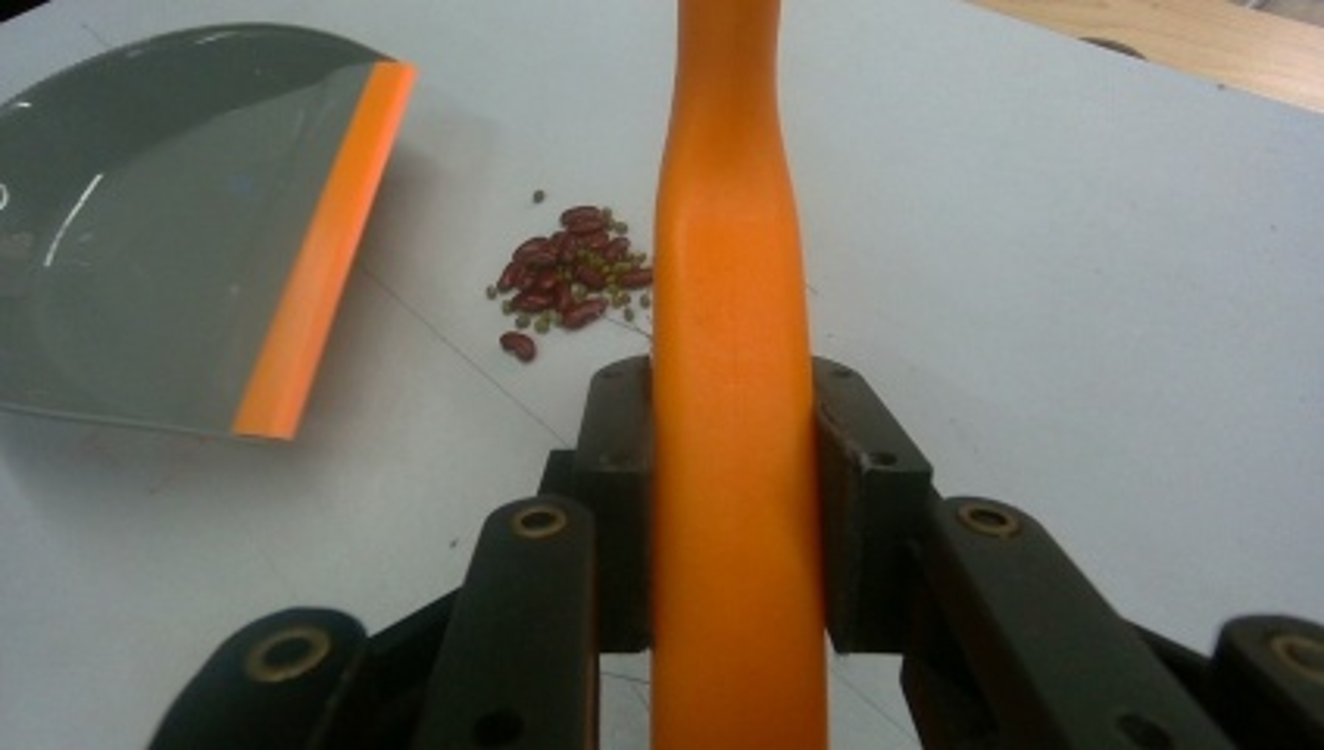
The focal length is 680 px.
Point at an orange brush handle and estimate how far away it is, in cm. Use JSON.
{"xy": [738, 582], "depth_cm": 8.2}
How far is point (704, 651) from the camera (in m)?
0.080
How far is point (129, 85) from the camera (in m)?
0.277
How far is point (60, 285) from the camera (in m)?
0.263
